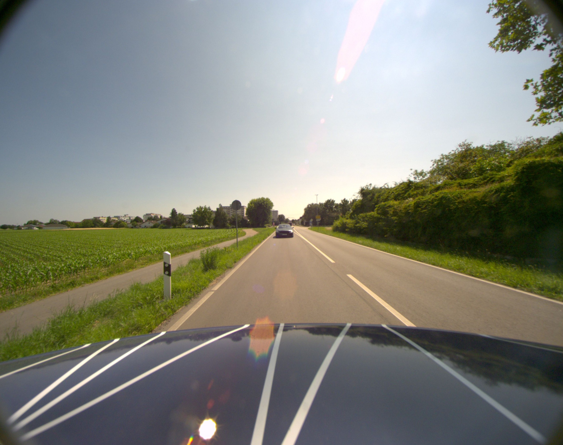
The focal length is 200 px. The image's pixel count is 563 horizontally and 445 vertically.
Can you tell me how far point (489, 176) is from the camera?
893 cm

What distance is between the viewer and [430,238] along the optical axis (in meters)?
10.5

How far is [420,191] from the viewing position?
1412 centimetres

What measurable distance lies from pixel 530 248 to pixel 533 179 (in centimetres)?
225

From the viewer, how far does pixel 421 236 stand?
36.3ft

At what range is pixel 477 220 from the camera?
312 inches

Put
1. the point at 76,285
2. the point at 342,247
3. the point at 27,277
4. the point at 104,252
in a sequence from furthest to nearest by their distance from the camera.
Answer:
the point at 104,252, the point at 342,247, the point at 27,277, the point at 76,285

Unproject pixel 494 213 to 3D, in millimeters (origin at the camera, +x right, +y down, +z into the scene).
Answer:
(7809, -418, 7289)

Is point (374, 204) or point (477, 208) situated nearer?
point (477, 208)

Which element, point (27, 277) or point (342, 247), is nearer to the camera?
point (27, 277)

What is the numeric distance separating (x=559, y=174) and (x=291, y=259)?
29.7 ft

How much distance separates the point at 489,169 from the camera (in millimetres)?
10616

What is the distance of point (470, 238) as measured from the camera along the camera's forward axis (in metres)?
8.19

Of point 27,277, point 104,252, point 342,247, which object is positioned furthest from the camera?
point 104,252

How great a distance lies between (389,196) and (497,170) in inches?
300

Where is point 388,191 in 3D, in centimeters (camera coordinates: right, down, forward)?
(1029, -320, 1914)

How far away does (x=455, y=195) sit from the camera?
360 inches

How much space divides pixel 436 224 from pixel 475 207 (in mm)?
2318

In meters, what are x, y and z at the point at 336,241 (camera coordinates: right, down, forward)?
(4.79, 1.44, 17.51)

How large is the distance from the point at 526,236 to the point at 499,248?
2.87ft

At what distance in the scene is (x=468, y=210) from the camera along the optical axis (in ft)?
26.6

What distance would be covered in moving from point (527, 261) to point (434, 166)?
14.6 m

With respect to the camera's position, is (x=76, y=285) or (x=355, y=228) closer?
(x=76, y=285)
